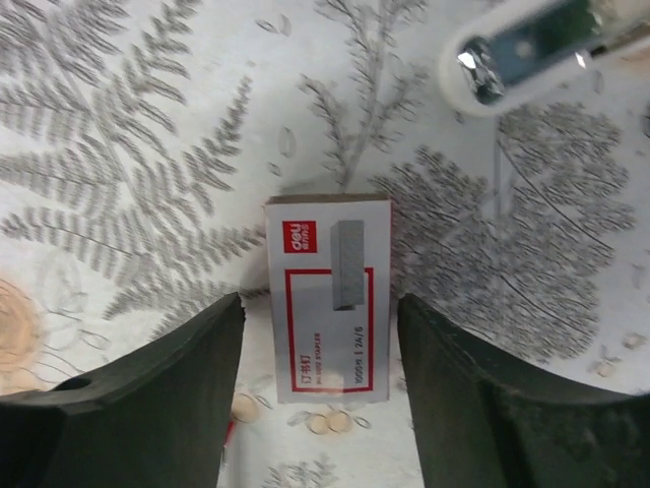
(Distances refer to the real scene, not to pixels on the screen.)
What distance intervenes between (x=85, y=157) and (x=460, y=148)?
120mm

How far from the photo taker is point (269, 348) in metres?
0.159

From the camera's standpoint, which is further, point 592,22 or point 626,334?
point 626,334

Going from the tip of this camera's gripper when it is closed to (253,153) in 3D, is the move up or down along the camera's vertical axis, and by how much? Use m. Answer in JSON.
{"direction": "up", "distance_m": 0.049}

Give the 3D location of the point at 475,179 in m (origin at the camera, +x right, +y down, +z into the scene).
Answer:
(0.048, -0.020, 0.140)

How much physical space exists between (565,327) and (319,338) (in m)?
0.087

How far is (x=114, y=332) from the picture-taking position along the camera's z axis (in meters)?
0.158

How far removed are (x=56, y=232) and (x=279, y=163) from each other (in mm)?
81

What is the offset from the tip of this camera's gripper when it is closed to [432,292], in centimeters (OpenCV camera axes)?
(3.9, -0.3, 0.2)

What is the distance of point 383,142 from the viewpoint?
138 millimetres

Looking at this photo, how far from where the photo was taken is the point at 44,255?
0.495 ft

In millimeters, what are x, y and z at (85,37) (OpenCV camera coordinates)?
(-72, -62, 132)

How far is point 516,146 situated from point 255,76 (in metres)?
0.084

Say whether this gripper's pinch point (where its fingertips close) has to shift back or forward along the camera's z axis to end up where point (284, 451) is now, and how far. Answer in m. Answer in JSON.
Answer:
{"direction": "forward", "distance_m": 0.021}

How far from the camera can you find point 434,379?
0.322 feet

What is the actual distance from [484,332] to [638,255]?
0.056 meters

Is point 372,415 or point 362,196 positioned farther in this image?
point 372,415

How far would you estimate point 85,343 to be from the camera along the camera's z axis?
160mm

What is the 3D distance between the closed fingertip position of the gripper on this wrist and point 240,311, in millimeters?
26

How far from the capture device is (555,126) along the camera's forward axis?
135 millimetres

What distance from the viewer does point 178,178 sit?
142 mm

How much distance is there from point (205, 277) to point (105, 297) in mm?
38

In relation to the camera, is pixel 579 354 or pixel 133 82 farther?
pixel 579 354

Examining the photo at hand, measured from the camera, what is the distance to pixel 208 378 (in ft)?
0.342

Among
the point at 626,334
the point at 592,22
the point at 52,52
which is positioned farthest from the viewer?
the point at 626,334

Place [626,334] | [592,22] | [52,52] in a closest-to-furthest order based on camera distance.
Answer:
[592,22] → [52,52] → [626,334]

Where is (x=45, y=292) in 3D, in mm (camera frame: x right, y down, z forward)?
(-100, 17, 154)
